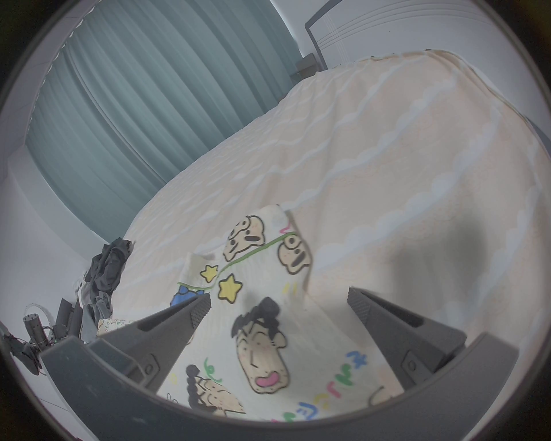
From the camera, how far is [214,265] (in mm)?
158

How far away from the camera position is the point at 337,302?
0.287 ft

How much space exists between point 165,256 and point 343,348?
0.319 meters

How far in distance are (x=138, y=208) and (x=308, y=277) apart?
208.9 centimetres

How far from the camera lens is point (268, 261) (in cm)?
11.6

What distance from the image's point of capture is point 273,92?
3.377 feet

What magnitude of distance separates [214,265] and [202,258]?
0.059 feet

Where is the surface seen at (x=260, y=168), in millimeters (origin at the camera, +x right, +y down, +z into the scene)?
(-27, -94, 258)

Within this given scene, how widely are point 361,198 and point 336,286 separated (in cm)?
7.7

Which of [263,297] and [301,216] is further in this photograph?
[301,216]

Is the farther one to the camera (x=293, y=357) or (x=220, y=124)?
(x=220, y=124)

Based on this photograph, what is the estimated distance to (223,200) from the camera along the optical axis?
0.845 feet

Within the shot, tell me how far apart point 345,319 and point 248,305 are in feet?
0.223

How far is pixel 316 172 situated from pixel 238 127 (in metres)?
1.306

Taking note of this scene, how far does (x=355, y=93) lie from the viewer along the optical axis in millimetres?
171

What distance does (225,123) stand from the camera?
1.111 meters

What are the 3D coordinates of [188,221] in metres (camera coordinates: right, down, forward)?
(-0.186, 0.002, 0.289)

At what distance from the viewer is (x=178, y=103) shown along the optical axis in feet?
2.911

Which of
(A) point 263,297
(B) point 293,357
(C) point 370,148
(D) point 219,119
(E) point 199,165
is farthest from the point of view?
(D) point 219,119

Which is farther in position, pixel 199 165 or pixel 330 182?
pixel 199 165

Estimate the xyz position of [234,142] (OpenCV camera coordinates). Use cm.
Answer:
(-17.8, -34.2, 59.5)

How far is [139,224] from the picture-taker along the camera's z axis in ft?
2.305

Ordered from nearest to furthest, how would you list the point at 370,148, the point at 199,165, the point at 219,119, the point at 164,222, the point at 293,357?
the point at 293,357 < the point at 370,148 < the point at 164,222 < the point at 199,165 < the point at 219,119
